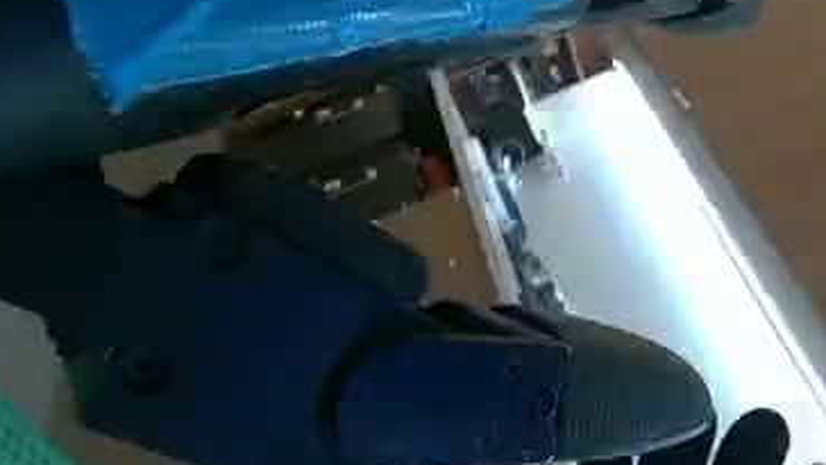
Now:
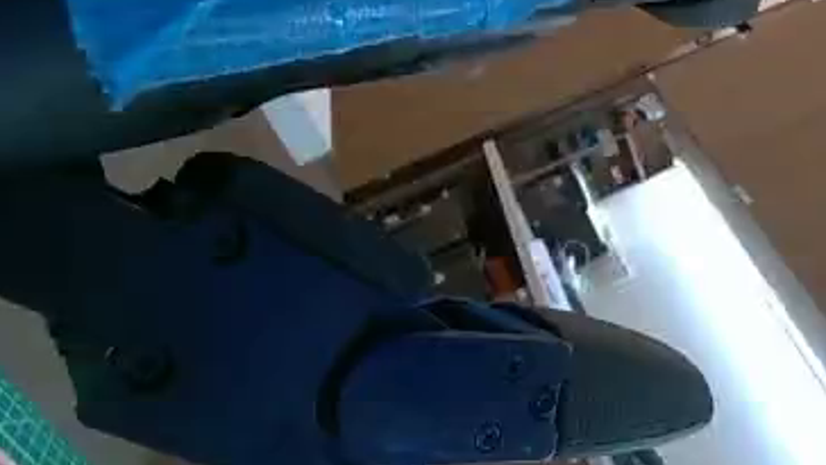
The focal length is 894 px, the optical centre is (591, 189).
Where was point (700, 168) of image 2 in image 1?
[639, 70]
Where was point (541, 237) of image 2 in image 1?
[476, 135]
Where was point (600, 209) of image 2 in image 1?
[537, 110]
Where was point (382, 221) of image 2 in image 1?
[313, 116]
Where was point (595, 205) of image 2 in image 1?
[533, 105]
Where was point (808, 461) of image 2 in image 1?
[734, 362]
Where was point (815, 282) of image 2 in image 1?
[749, 189]
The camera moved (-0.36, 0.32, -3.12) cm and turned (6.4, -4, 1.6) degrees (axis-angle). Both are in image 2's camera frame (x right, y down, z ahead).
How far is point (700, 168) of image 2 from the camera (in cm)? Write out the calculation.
In image 1: (639, 70)
Lens distortion: small
Corrected for the turn = (639, 70) rotated by (-6.4, 4, -1.6) degrees = (699, 168)
Parallax in x = 699 − 700 = -1 px, too small to triangulate
Estimated depth ≈ 326.9 cm
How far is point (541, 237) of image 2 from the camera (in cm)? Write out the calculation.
In image 1: (476, 135)
Lens distortion: small
Corrected for the turn = (476, 135) rotated by (-6.4, 4, -1.6) degrees = (539, 237)
Parallax in x = 539 − 541 = -2 px, too small to triangulate
Estimated depth ≈ 345.3 cm
